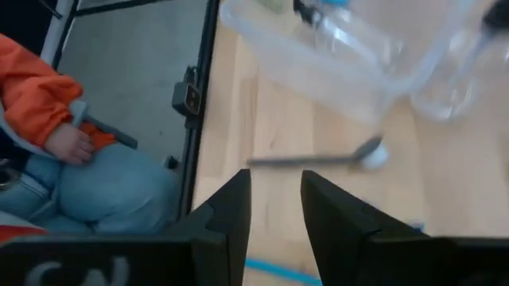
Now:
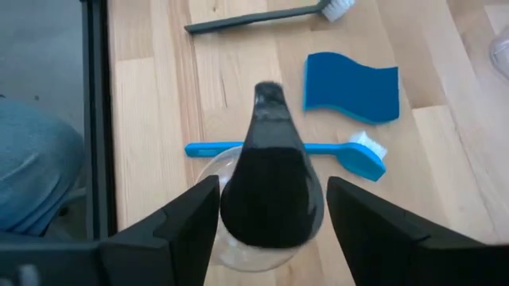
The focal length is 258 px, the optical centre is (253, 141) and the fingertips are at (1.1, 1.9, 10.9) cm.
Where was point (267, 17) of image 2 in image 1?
[311, 160]
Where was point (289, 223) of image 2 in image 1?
out of view
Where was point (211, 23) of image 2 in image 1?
[266, 159]
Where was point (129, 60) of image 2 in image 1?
[208, 177]
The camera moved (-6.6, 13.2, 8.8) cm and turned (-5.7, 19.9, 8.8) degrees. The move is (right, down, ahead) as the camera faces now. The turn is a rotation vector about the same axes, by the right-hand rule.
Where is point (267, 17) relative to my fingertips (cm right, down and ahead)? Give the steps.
In image 1: (311, 160)
Lens distortion: small
Without the rotation = (311, 160) rotated by (5.7, -19.9, -8.8) degrees = (221, 132)
Shift in y = 132 - 17 = 115 px
Pixels from centre = 132 - 141 = -9 px
Depth = (focal length * move down - pixels from centre * move ahead) / shift = (258 * 13.2 - (-9) * 8.8) / 115 = (3405.6 - (-79.2)) / 115 = 3484.8 / 115 = 30.3 cm
Right of the camera = (x - centre x) * depth / focal length = (267 - 253) * 30.3 / 258 = 1.6 cm
Down from the camera = (y - centre y) * depth / focal length = (17 - 141) * 30.3 / 258 = -14.6 cm
Offset = (right, down, depth) - fingertips = (1.6, -14.6, 30.3) - (1.1, 1.9, 10.9) = (0.5, -16.5, 19.4) cm
If I closed now, would that point be between the fingertips? no
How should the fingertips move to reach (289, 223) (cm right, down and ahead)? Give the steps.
In image 1: out of view, so can't triangulate
Estimated depth ≈ 9.0 cm
Right of the camera = (x - centre x) * depth / focal length = (289 - 253) * 9.0 / 258 = 1.3 cm
Down from the camera = (y - centre y) * depth / focal length = (223 - 141) * 9.0 / 258 = 2.9 cm
Offset = (right, down, depth) - fingertips = (1.3, 2.9, 9.0) - (1.1, 1.9, 10.9) = (0.2, 1.0, -1.9) cm
If I closed now, would that point be between the fingertips? yes
